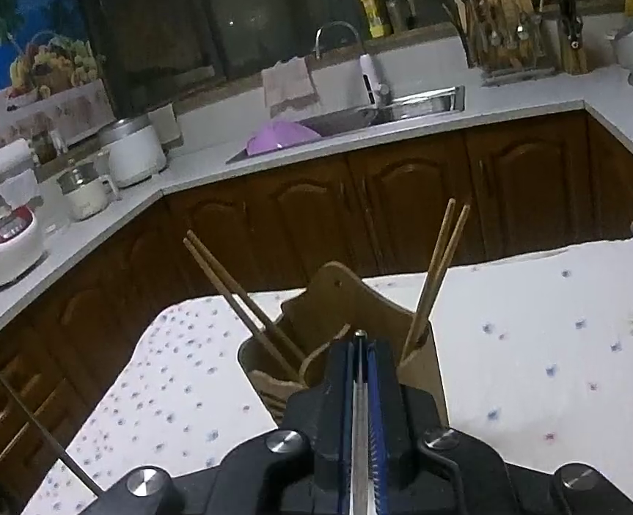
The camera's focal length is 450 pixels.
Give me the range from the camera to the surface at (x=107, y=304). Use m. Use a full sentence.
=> Seen from the camera, the surface at (x=107, y=304) lies at a depth of 1.30 m.
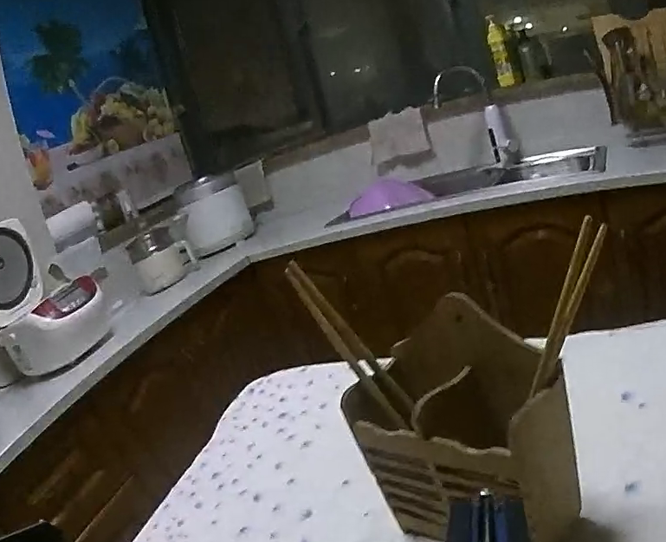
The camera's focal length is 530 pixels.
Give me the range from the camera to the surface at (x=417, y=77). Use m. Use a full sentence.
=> Seen from the camera, the surface at (x=417, y=77) lies at a depth of 1.96 m.
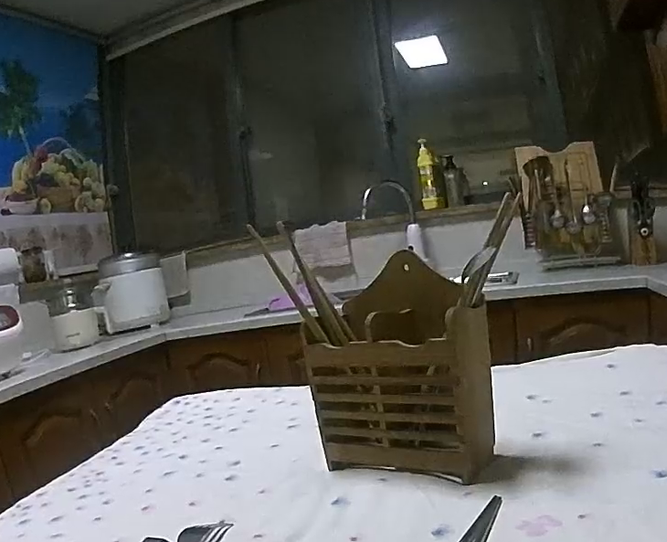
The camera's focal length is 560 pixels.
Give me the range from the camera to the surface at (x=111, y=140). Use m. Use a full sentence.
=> Seen from the camera, the surface at (x=111, y=140) lies at a depth of 2.59 m.
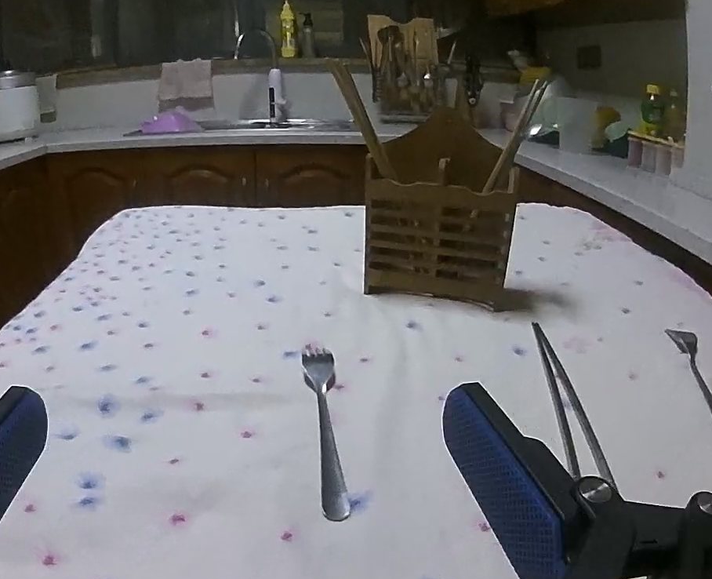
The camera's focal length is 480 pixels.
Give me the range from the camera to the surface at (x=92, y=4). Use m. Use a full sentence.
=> Seen from the camera, the surface at (x=92, y=4) lies at a depth of 1.69 m.
